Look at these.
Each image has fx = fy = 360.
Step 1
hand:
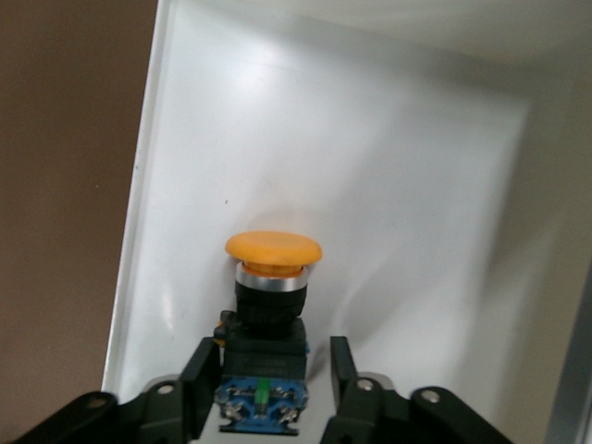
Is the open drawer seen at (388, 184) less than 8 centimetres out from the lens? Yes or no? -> No.
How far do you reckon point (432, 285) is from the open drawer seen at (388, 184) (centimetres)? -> My estimate is 5.3 centimetres.
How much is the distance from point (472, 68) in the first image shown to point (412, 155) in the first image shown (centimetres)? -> Estimated: 4.7 centimetres.
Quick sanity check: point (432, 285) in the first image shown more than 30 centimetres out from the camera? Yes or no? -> No.
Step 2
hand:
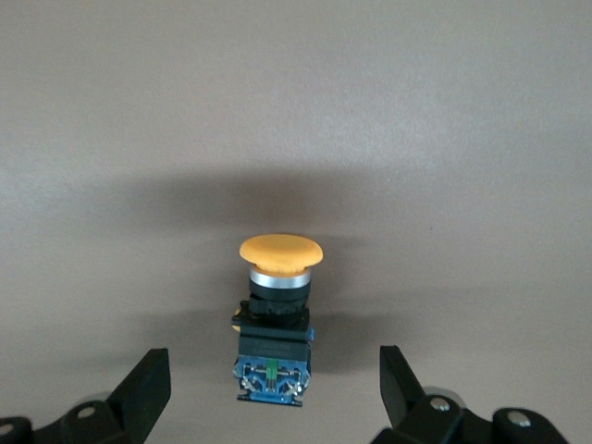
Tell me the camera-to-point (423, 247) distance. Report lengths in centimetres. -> Depth: 18.6 centimetres.
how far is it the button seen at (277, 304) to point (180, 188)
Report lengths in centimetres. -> It's about 7.8 centimetres.
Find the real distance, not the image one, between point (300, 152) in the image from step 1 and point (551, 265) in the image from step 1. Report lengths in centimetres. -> Approximately 13.2 centimetres.
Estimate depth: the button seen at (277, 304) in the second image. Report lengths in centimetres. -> Roughly 17.0 centimetres from the viewpoint.
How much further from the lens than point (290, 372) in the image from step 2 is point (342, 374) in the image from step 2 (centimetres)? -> The gap is 2.9 centimetres.
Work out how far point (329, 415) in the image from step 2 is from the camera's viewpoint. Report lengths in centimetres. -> Looks like 20.3 centimetres.
